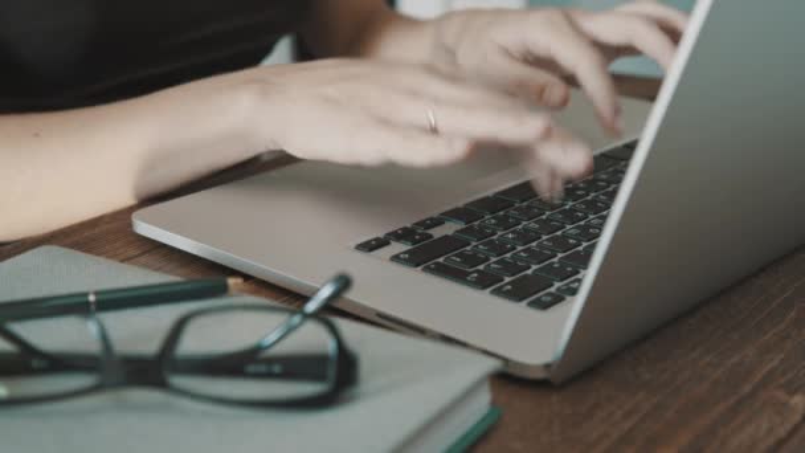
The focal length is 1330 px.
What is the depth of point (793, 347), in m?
0.526
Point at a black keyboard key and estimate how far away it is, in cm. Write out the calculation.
Pixel: (464, 276)
Edges: (423, 268), (501, 281)
Apparent size = √((501 - 423)² + (281 - 268)²) = 79 px
Actual size ≈ 3.3 cm
Distance from the camera = focal length · actual size / apparent size = 1330 · 3.3 / 79 = 55.6 cm
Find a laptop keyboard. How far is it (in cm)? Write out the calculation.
Pixel: (517, 237)
Edges: (355, 248), (607, 213)
Apparent size = √((607 - 355)² + (248 - 213)²) = 254 px
Actual size ≈ 11.2 cm
Distance from the camera = focal length · actual size / apparent size = 1330 · 11.2 / 254 = 58.6 cm
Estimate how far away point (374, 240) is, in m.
0.589
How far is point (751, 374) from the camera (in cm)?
50.8
